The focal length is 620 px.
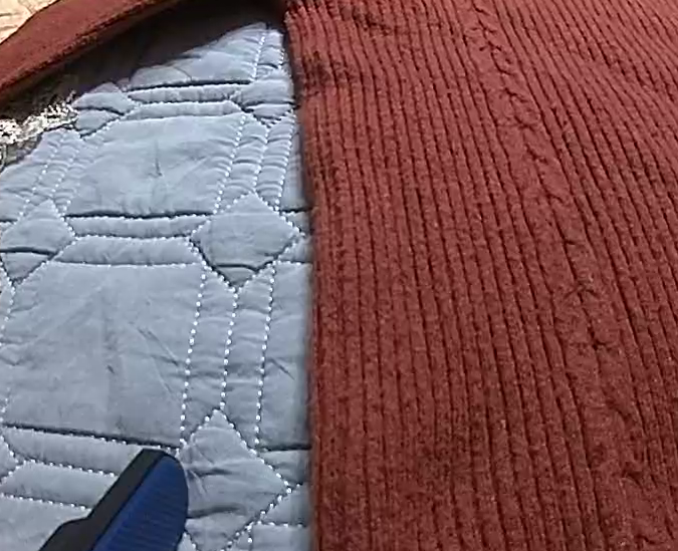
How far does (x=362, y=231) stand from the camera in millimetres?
138

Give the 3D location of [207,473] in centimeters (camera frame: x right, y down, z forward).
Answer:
(-2.7, 3.8, 11.5)

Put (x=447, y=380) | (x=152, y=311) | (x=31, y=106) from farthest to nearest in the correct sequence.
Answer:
(x=31, y=106) > (x=152, y=311) > (x=447, y=380)

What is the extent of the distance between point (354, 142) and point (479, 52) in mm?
57

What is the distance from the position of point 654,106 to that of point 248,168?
0.118 metres

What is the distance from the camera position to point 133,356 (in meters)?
0.133

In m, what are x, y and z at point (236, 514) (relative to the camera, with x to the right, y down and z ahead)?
(-0.020, 0.044, 0.109)

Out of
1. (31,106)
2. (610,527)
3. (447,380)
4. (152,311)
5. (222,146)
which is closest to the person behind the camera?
(610,527)

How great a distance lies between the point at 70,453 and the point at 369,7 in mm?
164

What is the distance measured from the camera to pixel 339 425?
111mm

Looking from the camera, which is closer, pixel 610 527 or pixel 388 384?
pixel 610 527

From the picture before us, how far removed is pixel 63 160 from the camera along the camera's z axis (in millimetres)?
179

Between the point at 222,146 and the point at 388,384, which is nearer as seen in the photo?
the point at 388,384

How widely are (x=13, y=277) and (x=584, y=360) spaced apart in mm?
141

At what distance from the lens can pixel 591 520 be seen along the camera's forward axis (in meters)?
0.094

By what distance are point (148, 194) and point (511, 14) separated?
0.441ft

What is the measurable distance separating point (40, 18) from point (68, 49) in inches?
2.48

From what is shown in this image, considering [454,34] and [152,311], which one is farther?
[454,34]

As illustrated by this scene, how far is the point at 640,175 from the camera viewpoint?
5.56 inches

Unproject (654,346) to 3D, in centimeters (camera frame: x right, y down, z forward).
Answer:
(6.4, 1.5, 11.4)

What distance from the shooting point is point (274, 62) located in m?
0.200

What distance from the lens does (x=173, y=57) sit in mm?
208

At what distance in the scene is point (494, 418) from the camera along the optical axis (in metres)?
0.109
